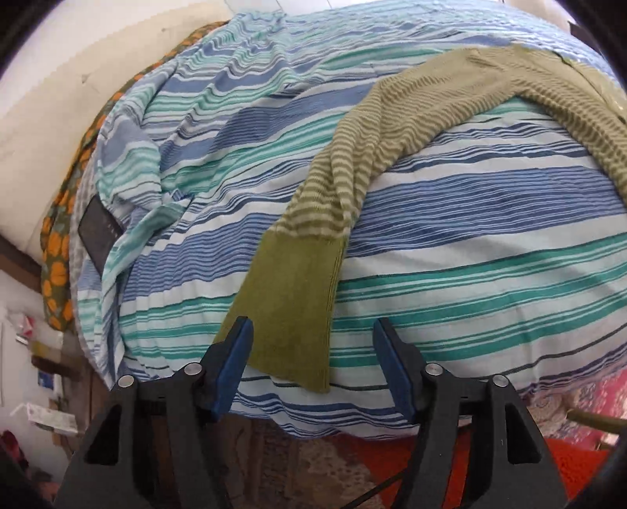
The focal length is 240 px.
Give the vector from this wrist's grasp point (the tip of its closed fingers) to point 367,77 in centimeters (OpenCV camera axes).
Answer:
(5.3, -20.0, 3.9)

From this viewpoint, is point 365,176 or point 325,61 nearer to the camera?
point 365,176

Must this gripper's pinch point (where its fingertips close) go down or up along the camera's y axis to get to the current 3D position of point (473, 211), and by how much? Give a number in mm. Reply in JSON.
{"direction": "up", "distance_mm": 54}

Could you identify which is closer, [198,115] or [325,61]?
[325,61]

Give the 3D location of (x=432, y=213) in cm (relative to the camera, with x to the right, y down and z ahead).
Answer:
(5.0, -1.8, 8.8)

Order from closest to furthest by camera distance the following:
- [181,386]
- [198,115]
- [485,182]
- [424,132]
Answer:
[181,386] → [485,182] → [424,132] → [198,115]

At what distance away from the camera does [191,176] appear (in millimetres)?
205

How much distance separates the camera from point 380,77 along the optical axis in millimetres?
163

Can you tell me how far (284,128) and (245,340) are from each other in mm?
163

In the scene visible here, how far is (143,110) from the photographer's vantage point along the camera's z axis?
24.7cm

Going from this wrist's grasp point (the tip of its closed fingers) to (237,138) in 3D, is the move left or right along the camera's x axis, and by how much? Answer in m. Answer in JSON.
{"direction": "left", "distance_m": 0.068}

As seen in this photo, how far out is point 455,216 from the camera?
0.270 feet

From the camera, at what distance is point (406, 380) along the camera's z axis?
0.07m

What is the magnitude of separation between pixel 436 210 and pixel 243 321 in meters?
0.09

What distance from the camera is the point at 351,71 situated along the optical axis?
0.608 feet

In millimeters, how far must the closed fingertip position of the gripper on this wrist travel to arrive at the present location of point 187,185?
176

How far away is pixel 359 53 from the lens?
0.20m

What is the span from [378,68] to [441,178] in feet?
0.55

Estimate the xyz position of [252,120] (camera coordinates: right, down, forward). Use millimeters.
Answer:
(-56, -136, 205)

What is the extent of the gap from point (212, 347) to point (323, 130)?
0.486 ft

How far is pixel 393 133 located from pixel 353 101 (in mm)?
61

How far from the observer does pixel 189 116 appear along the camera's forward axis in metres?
0.24

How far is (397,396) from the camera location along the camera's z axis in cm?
6.9

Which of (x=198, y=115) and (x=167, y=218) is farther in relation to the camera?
(x=198, y=115)

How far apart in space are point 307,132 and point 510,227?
14.2cm

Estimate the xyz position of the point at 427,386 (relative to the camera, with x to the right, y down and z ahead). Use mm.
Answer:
(37, 40, 61)

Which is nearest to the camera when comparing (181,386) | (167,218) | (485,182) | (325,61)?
(181,386)
